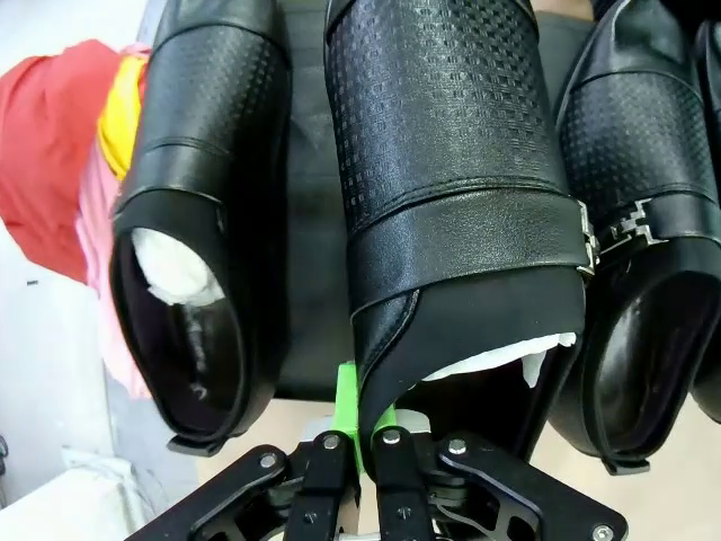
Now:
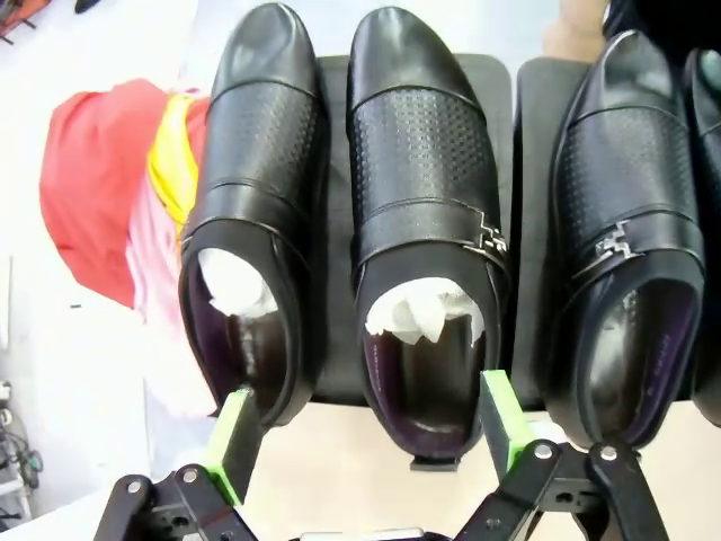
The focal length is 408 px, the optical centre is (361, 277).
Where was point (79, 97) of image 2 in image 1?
[28, 62]
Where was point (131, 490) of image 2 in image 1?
on the gripper
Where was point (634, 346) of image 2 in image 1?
[639, 339]
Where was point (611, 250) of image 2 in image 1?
[630, 234]
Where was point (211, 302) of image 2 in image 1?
[149, 290]
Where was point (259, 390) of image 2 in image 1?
[212, 389]
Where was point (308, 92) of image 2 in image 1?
[266, 35]
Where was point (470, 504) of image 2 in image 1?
hidden
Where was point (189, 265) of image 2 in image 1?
[120, 247]
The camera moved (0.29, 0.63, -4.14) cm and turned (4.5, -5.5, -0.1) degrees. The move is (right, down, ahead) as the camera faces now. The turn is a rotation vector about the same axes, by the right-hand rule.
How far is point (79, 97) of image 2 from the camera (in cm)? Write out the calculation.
Same point in image 1: (28, 62)
Lens distortion: too large to triangulate
Estimated depth ≈ 56.9 cm
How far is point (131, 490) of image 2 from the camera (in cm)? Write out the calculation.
Same point in image 1: it moves with the camera, so can't triangulate
Estimated depth ≈ 8.4 cm
